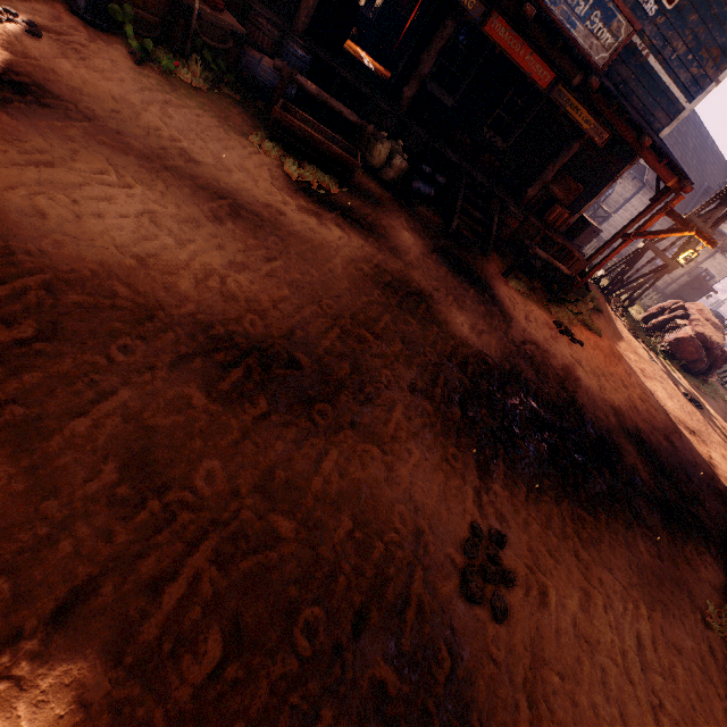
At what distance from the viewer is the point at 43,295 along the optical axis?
2.24m

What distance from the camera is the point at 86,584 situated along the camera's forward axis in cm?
157

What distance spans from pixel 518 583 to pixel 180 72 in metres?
7.73

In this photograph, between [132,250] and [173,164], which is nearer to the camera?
[132,250]

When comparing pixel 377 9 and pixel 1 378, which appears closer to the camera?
pixel 1 378

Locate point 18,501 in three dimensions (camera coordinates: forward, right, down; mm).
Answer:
(1620, -1537, 615)

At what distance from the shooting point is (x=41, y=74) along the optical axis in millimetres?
3629

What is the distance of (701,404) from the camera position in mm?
12328

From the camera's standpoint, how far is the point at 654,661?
3.21m

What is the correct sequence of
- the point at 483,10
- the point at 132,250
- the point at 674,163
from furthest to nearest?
the point at 674,163 → the point at 483,10 → the point at 132,250

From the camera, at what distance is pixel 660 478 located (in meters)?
6.07

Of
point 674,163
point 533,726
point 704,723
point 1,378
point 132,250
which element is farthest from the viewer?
point 674,163

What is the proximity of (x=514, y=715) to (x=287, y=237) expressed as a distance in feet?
15.0

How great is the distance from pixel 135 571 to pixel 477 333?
16.6ft

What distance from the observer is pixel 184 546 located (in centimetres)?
185

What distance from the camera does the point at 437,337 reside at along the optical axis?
4.81m

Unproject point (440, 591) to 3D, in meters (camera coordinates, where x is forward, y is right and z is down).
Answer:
(2.49, 0.52, 1.56)

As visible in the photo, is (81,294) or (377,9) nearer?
(81,294)

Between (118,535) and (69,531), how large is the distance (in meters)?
0.20

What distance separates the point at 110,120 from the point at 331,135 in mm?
3475

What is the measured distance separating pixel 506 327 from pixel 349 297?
3554 mm

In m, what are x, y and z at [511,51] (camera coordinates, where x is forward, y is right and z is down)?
(7.30, 2.98, -6.26)

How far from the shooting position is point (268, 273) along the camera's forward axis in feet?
12.0
